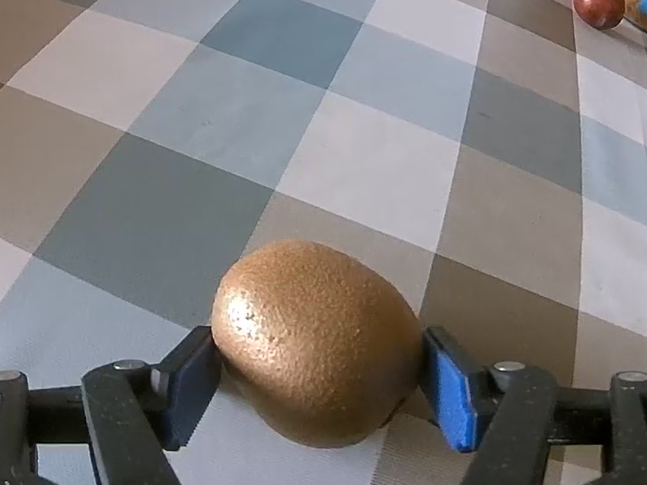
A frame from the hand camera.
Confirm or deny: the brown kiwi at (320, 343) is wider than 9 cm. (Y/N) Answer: N
